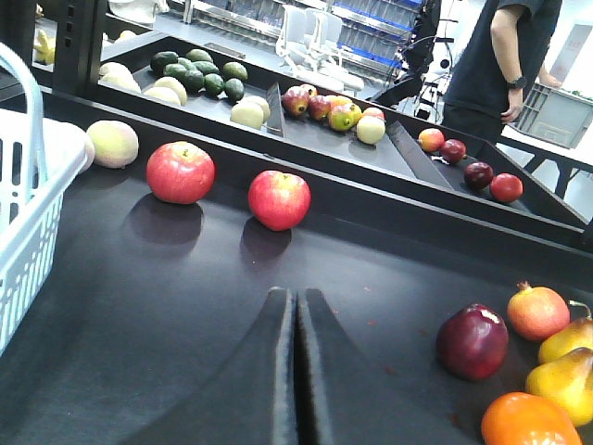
Is the gripper going to be short of the basket even after moving 3.8 inches in the direction it points?
yes
How big is the sideways gap from the hand to the basket, and which way?
left: 7.3 inches
